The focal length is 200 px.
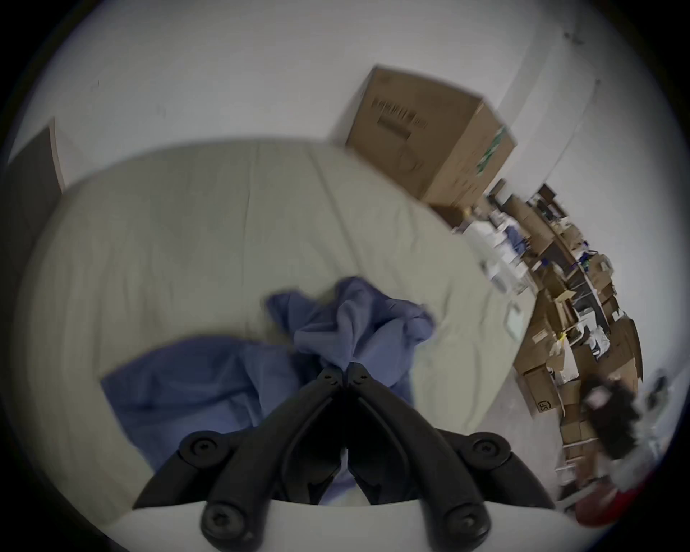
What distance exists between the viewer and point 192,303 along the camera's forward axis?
23.6 centimetres

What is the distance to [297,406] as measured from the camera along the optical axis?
0.220 feet

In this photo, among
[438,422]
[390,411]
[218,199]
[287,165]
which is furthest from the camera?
[287,165]

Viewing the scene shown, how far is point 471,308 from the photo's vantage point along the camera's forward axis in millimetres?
435

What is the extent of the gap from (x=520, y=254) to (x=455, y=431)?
106.0cm

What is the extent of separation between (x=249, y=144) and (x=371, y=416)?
0.868m

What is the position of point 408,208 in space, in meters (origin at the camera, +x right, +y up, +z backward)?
(0.214, 0.230, -0.643)

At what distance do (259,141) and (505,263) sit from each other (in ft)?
3.400

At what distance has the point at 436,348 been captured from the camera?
1.079ft

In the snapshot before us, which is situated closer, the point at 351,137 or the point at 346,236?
the point at 346,236

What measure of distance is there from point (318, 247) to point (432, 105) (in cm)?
70.1

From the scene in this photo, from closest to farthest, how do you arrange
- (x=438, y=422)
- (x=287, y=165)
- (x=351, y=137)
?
(x=438, y=422), (x=287, y=165), (x=351, y=137)

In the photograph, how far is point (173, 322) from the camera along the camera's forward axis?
20.9 centimetres

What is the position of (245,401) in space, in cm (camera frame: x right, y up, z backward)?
(-10.8, -13.7, -17.9)

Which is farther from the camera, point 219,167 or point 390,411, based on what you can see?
point 219,167

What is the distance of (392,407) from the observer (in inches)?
2.62

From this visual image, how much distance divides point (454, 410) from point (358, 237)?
389 mm

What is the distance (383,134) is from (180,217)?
2.783 ft

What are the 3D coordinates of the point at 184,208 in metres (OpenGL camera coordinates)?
(-0.344, 0.146, -0.332)

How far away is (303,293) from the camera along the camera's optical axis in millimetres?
309

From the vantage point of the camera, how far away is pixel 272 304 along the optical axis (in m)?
0.277

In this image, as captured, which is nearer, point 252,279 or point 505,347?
point 252,279

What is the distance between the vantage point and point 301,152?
0.673m
